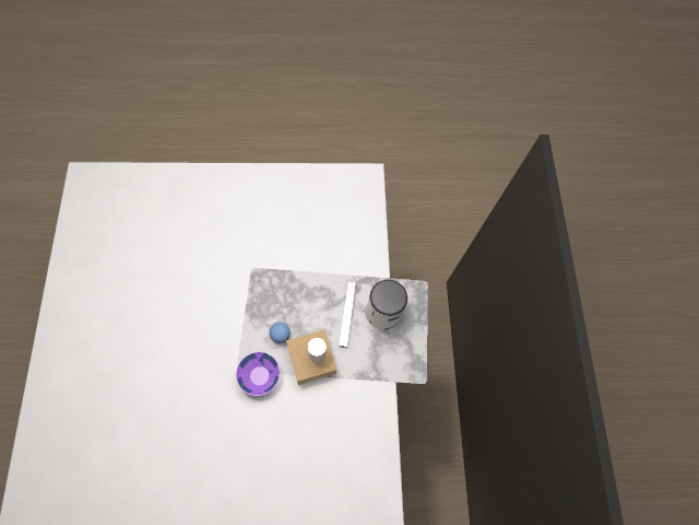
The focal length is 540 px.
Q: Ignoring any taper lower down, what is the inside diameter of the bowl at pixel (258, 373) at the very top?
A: 83 millimetres.
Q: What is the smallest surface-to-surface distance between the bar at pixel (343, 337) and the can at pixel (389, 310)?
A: 29 millimetres.
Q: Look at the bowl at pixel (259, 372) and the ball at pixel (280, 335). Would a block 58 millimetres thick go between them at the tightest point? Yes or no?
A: No.
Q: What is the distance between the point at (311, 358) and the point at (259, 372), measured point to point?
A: 129 millimetres.
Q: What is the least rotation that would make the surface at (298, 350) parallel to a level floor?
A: 0 deg.
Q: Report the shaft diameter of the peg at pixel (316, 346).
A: 33 millimetres.
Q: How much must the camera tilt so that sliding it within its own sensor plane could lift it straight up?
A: 68 deg.
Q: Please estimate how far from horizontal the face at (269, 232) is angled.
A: 0 deg.
